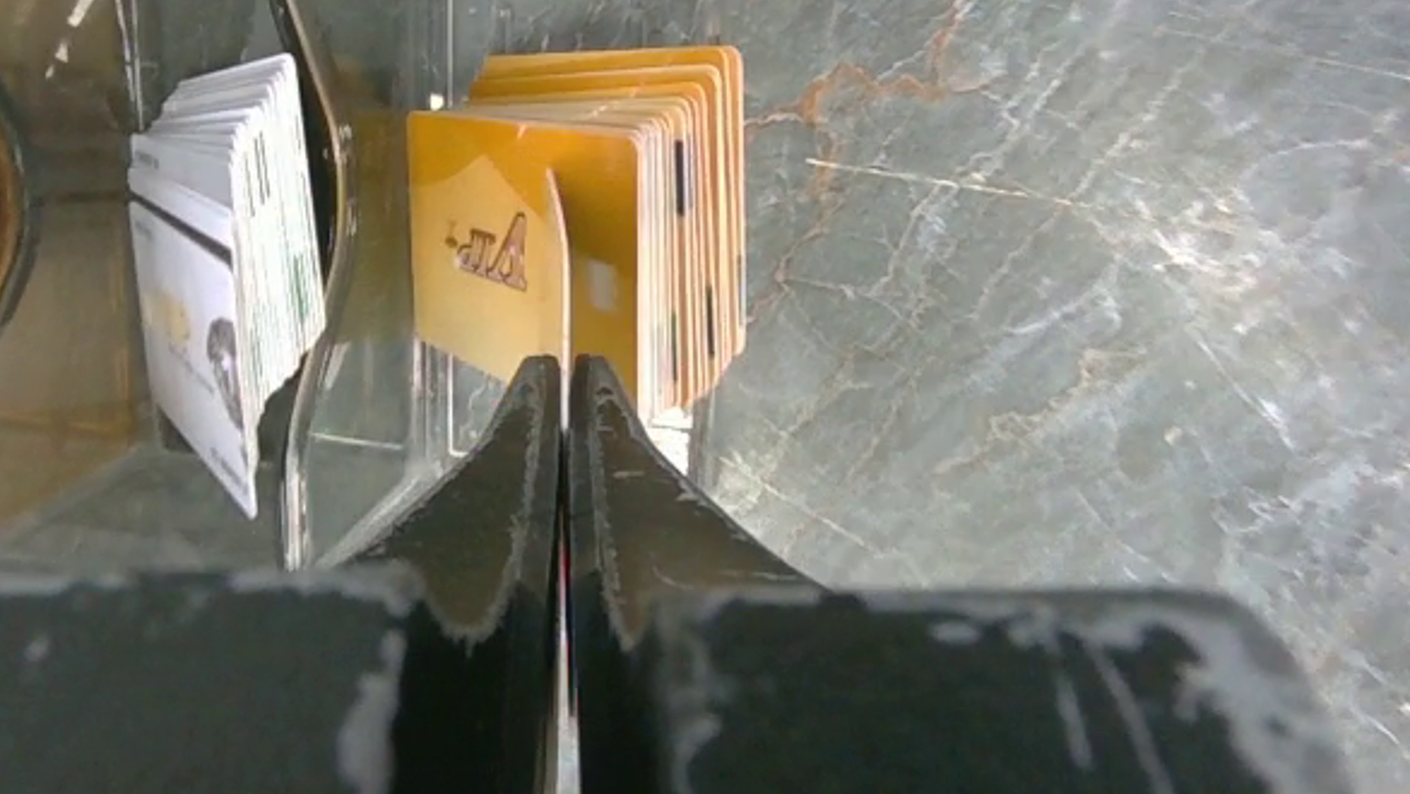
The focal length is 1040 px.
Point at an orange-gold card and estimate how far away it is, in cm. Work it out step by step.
Pixel: (492, 256)
Edges: (487, 145), (494, 376)
Span in pixels = sqrt((494 - 487)^2 + (376 - 145)^2) = 231 px
True span: about 4.9 cm
Distance from the camera = focal length * true span / span in pixels = 1040 * 4.9 / 231 = 22.1 cm
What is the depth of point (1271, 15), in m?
0.206
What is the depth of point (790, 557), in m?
0.248
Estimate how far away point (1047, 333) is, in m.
0.226
